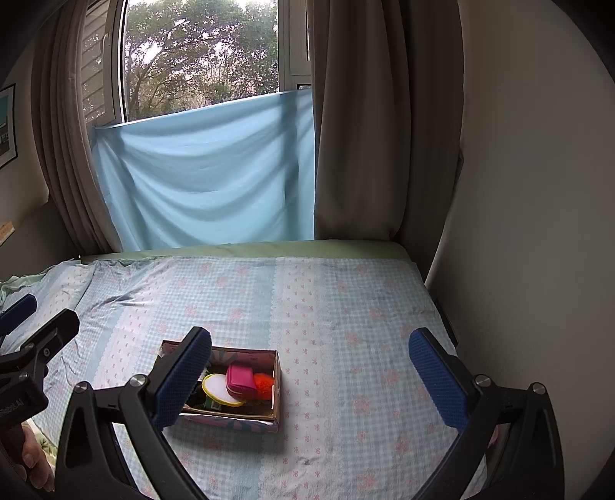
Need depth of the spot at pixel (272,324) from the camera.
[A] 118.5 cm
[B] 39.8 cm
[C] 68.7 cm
[C]
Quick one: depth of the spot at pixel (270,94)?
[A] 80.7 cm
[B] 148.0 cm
[A]
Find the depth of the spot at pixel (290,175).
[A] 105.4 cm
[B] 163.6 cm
[A]
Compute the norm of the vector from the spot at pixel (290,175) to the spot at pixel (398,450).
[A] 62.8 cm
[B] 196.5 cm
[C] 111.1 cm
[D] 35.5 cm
[C]
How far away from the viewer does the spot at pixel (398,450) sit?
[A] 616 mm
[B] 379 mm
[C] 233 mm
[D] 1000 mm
[B]
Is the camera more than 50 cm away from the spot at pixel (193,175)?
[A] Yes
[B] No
[A]
